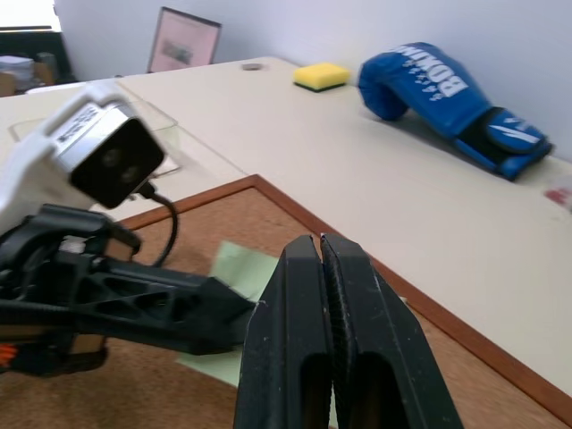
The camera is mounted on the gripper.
Input: Need to know the nearer one: the point at 172,24 or the point at 87,319.
Output: The point at 87,319.
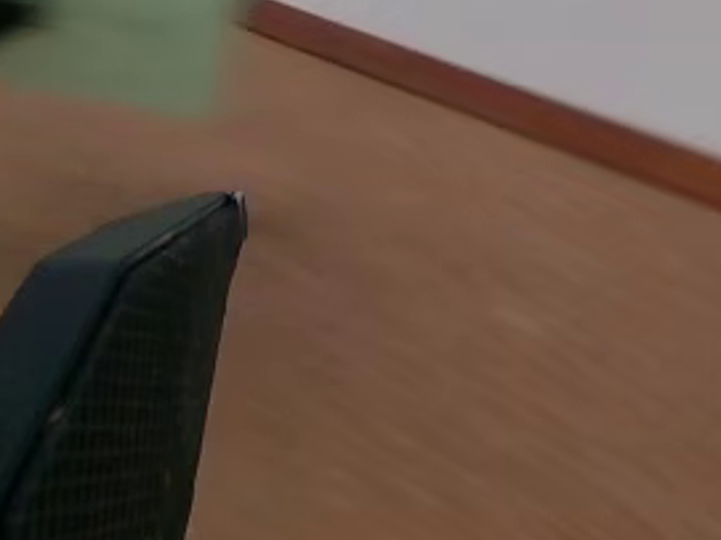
Input: Need to know the nearer one: the point at 522,429 or the point at 224,251.
Output: The point at 224,251.
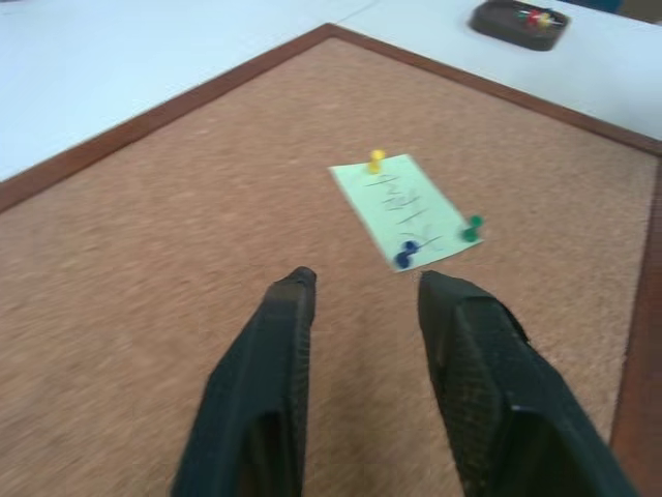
Input: Need to know the nearer one: the point at 281,114 or the point at 544,235.
Output: The point at 544,235.
